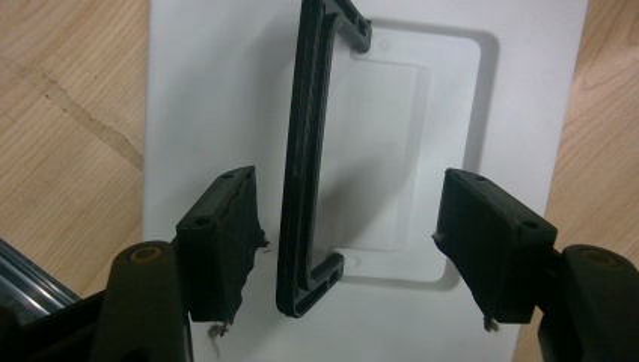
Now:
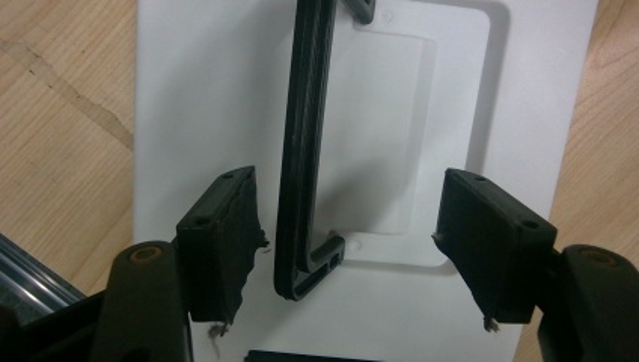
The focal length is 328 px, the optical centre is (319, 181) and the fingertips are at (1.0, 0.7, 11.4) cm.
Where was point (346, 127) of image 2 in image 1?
[346, 134]
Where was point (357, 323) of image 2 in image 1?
[357, 337]
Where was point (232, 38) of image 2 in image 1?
[238, 62]
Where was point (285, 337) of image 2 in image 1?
[285, 348]
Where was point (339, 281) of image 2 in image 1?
[339, 297]
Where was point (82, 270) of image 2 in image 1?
[92, 284]
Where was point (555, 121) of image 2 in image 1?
[544, 142]
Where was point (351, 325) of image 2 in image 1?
[351, 338]
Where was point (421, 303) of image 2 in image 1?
[419, 317]
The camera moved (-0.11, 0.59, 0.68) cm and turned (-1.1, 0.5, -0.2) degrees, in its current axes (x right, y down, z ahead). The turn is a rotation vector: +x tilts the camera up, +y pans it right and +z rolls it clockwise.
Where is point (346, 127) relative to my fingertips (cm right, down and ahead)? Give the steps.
In image 1: (346, 134)
Lens distortion: small
Corrected for the turn = (346, 134) rotated by (1.1, -0.5, 0.2) degrees = (343, 128)
Parallax in x = 343 − 346 = -3 px, too small to triangulate
Estimated depth ≈ 13.5 cm
Right of the camera = (x − centre x) × depth / focal length = (346 − 319) × 13.5 / 328 = 1.1 cm
Down from the camera = (y − centre y) × depth / focal length = (127 − 181) × 13.5 / 328 = -2.2 cm
From the fingertips = (right, down, depth) − fingertips = (1.1, -2.2, 13.5) − (1.0, 0.7, 11.4) = (0.1, -2.9, 2.1) cm
Would the fingertips close on that exact spot? no
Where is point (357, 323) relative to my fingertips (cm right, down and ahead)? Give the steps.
In image 1: (357, 337)
Lens distortion: small
Corrected for the turn = (357, 337) rotated by (1.1, -0.5, 0.2) degrees = (353, 329)
Parallax in y = 329 − 323 = 6 px, too small to triangulate
Estimated depth ≈ 14.9 cm
Right of the camera = (x − centre x) × depth / focal length = (357 − 319) × 14.9 / 328 = 1.7 cm
Down from the camera = (y − centre y) × depth / focal length = (323 − 181) × 14.9 / 328 = 6.5 cm
From the fingertips = (right, down, depth) − fingertips = (1.7, 6.5, 14.9) − (1.0, 0.7, 11.4) = (0.7, 5.8, 3.5) cm
Would the fingertips close on that exact spot? no
